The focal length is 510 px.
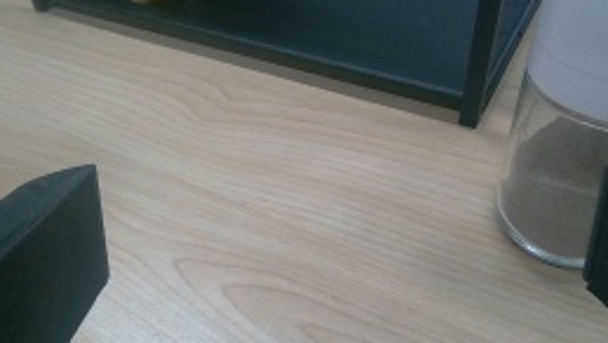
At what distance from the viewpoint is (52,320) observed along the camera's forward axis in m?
0.072

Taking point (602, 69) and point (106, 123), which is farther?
point (106, 123)

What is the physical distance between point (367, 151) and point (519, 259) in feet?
0.290

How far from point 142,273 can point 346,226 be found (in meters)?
0.087

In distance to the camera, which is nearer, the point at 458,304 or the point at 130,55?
the point at 458,304

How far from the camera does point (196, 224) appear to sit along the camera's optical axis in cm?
22.8

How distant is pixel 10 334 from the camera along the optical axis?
6.2 centimetres

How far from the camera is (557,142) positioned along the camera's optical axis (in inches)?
6.40

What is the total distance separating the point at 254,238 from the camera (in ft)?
0.723

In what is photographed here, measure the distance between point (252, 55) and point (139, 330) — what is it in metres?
0.199

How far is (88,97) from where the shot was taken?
1.025 feet

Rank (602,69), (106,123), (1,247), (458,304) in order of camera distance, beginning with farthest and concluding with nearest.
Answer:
(106,123)
(458,304)
(602,69)
(1,247)

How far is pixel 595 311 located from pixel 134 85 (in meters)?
0.270

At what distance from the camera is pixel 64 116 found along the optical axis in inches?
11.73

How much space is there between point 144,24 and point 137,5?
0.93 inches

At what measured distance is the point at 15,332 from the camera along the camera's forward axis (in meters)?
0.063

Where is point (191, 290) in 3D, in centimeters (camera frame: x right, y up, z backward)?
(-4.4, -4.6, -20.2)

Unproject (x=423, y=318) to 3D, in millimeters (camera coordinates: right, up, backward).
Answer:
(43, -53, -188)

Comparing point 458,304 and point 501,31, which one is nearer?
point 458,304

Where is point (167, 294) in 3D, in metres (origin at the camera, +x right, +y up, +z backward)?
(-0.053, -0.048, -0.201)

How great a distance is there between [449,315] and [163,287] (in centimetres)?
11.0

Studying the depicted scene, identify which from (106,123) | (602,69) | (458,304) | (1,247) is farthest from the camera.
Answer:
(106,123)

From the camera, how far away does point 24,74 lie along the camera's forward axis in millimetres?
339
